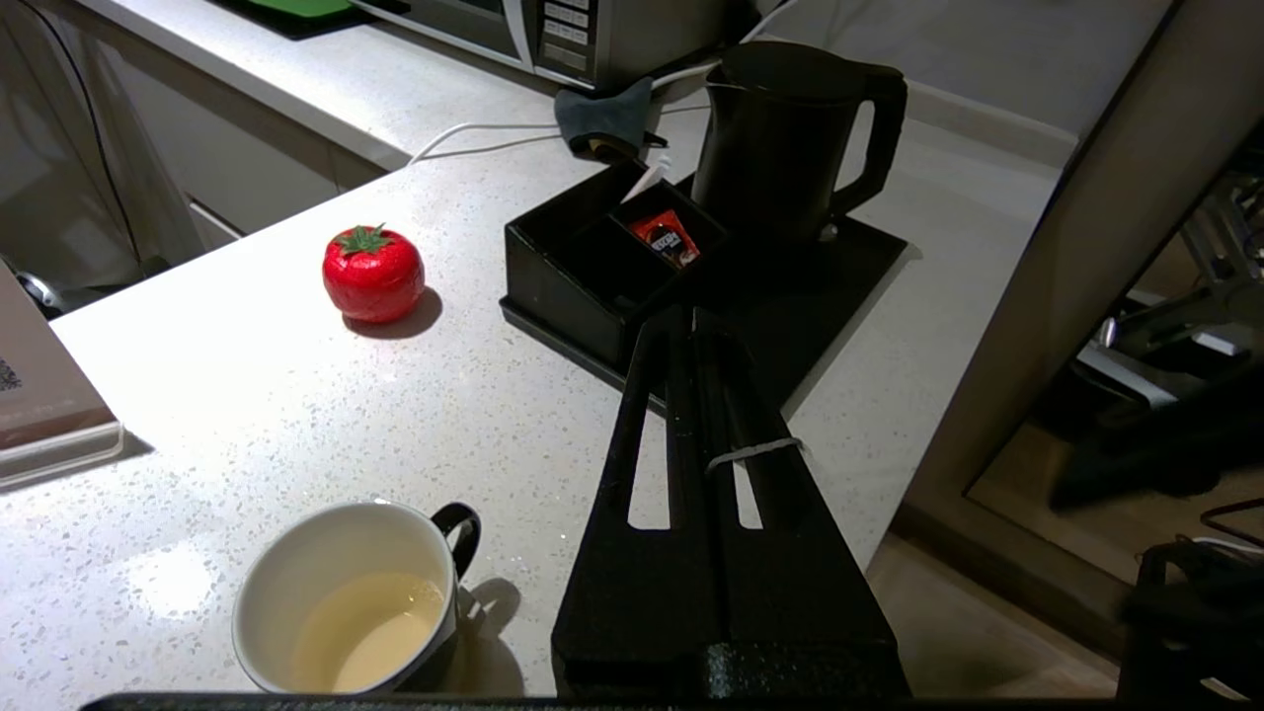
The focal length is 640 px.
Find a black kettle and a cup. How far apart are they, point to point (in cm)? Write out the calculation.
Black kettle: at (787, 90), depth ≈ 48.7 cm
Cup: at (344, 615), depth ≈ 33.0 cm
Difference across the image ≈ 43.1 cm
Depth difference = 48.7 − 33.0 = 15.7 cm
Total distance = √(difference across the image² + depth difference²) = √(43.1² + 15.7²) = 45.9 cm
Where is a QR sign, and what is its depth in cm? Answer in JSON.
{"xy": [11, 381], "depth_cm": 37.9}
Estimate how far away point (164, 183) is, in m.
1.33
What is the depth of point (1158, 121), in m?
0.78
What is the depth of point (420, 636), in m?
0.34
